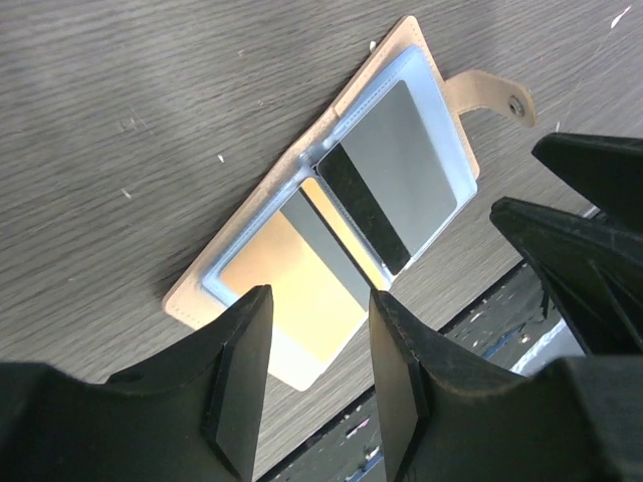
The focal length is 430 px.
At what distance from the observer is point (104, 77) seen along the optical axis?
4.99 inches

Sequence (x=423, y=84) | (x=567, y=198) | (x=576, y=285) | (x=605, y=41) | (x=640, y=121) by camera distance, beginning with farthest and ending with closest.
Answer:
(x=640, y=121) > (x=567, y=198) > (x=605, y=41) > (x=423, y=84) > (x=576, y=285)

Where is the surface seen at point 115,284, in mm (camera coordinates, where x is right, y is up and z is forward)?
(-71, -15, 150)

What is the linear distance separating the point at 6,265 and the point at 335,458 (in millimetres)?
219

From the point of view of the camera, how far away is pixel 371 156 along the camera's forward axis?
18.9cm

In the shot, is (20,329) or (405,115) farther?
(405,115)

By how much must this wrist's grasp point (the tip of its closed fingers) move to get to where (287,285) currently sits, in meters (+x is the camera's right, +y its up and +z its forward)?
(-0.013, 0.000, 0.037)

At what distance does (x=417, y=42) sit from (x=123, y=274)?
15.6 cm

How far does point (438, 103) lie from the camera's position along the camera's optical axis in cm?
20.2

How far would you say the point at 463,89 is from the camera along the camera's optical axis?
21.4cm

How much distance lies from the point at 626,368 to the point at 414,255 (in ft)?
0.657

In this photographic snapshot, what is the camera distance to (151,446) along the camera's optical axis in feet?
0.178

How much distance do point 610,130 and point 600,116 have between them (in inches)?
1.17

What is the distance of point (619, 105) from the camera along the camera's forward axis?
35.0 centimetres

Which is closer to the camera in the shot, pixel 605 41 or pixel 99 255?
pixel 99 255

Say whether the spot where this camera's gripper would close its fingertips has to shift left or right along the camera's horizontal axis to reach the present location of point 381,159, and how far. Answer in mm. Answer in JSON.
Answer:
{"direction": "right", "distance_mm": 28}

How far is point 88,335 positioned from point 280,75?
0.115 metres

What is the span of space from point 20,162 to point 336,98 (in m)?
0.112

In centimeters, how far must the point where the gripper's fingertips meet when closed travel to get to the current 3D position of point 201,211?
5.3

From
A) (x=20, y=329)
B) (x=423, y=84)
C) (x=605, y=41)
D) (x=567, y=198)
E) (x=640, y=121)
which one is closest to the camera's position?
(x=20, y=329)

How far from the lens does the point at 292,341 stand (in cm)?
20.1

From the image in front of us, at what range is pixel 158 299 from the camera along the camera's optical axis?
6.38 inches

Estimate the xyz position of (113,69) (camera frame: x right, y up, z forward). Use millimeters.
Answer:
(-61, 50, 127)

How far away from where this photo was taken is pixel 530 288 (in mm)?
363

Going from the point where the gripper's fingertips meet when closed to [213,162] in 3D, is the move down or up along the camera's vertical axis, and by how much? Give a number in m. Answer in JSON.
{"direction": "up", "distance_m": 0.047}

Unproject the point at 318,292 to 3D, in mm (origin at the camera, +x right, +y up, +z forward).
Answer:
(-1, -24, 199)

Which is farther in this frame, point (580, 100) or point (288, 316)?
point (580, 100)
